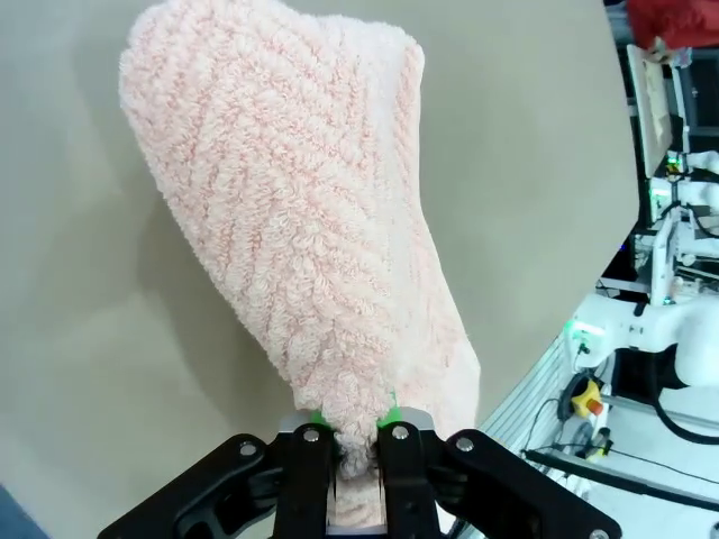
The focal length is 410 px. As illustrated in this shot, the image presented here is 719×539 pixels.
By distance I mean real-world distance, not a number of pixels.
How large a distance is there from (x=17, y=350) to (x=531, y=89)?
1.812 feet

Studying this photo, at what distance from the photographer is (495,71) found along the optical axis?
0.383m

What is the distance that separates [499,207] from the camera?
0.404 metres

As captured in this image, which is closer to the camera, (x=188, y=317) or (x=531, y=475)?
(x=531, y=475)

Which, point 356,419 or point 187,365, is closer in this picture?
point 356,419

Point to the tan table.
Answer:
[91,338]

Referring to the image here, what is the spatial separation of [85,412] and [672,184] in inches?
82.73

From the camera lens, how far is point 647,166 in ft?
4.589

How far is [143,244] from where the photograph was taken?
194mm

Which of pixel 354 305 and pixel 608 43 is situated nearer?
pixel 354 305

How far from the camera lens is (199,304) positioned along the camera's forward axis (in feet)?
0.717

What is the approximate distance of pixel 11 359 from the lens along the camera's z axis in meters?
0.150

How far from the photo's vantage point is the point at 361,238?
11.9cm

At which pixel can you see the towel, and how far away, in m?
(293, 215), 0.111 m

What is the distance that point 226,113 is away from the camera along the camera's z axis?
0.100 metres

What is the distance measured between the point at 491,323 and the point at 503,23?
34.8cm

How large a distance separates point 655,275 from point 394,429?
203.2cm

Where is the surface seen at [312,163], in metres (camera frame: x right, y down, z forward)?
(-0.013, -0.032, 0.111)

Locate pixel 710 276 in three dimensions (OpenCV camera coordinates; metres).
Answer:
(3.872, 0.010, 3.283)
